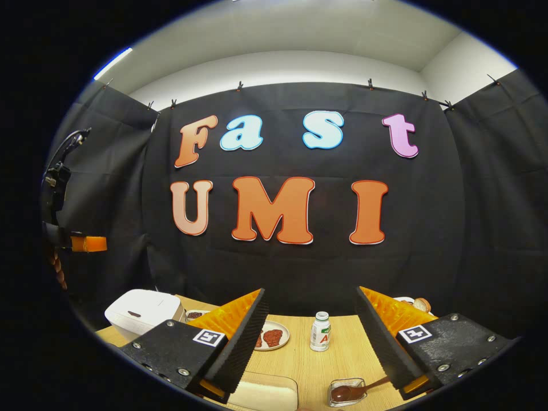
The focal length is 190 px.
lens-to-spot at (407,300) distance: 38.1 cm.
depth at the spot at (306,116): 73.9 cm.
the spot at (169,244) camera depth: 85.2 cm.
the spot at (458,251) distance from viewpoint: 50.2 cm.
